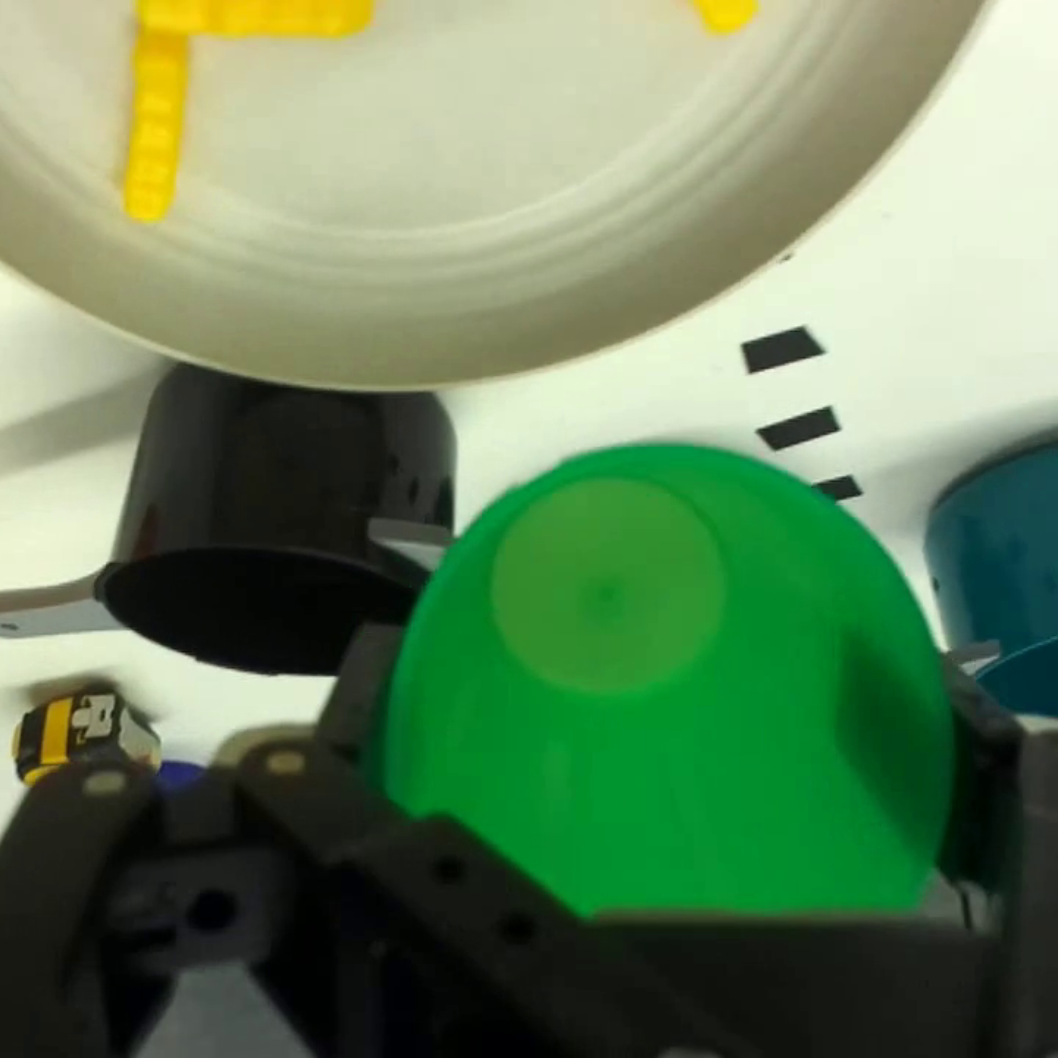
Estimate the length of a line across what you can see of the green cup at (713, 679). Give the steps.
Physical size: about 7.1 cm
Edges: (390, 682), (940, 677)
Apparent size = sqrt((940 - 390)^2 + (682 - 677)^2) = 550 px
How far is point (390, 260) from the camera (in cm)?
31.3
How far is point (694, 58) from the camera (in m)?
0.261
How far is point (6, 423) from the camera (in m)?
0.402
